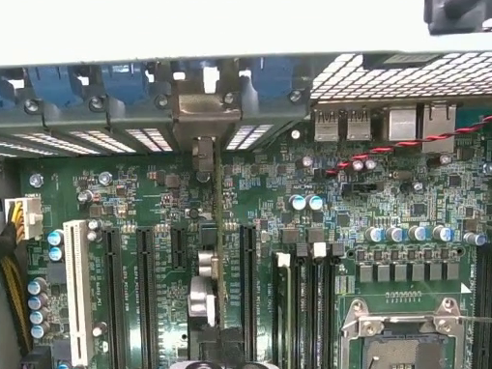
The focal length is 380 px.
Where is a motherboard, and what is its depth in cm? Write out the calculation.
Position in the image: (340, 271)
Opposite edges: (28, 262), (477, 273)
Size in pixels = sqrt((477 - 28)**2 + (273 - 262)**2) = 449 px
Actual size ~ 27.5 cm
Depth = focal length * actual size / size in pixels = 380 * 27.5 / 449 = 23.3 cm
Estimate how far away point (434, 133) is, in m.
0.196
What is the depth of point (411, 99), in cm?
18.7
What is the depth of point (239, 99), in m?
0.118
